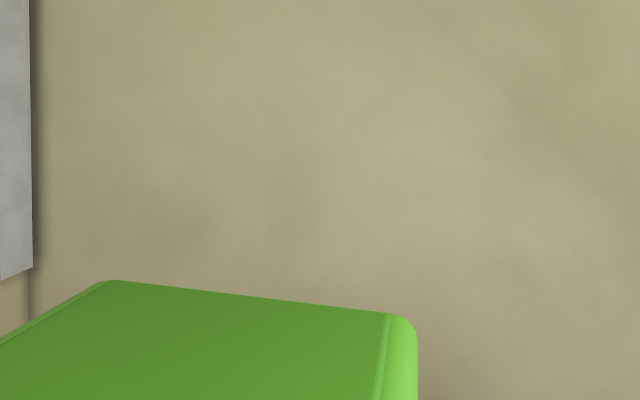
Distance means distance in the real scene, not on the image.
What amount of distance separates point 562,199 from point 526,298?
0.23m

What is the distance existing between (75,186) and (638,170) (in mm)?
1236

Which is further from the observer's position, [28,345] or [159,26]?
[159,26]

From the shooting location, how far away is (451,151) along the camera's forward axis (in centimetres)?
126.7

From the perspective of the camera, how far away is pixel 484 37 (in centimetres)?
122.0

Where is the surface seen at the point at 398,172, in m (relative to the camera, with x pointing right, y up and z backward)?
(0.168, 0.059, -1.292)

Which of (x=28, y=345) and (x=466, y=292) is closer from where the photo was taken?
(x=28, y=345)

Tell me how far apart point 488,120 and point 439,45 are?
184mm

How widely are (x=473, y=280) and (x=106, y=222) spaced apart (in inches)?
33.58

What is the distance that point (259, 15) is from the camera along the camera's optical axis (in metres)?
1.29

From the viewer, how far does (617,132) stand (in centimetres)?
120.9

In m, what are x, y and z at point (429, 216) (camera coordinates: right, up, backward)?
(0.236, -0.036, -1.297)

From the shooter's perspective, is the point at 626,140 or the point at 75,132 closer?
the point at 626,140

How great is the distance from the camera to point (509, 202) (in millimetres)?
1265

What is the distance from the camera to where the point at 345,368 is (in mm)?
496

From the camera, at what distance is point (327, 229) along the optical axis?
1338 mm

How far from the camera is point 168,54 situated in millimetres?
1332

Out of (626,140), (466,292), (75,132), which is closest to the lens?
(626,140)

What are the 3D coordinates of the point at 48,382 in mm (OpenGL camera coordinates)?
(-198, -133, -440)

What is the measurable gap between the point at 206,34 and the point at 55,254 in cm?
64.6

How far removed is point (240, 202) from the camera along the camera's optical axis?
53.56 inches

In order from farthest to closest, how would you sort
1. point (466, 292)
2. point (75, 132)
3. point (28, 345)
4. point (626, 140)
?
point (75, 132) → point (466, 292) → point (626, 140) → point (28, 345)

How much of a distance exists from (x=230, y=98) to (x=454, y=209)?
54.3cm
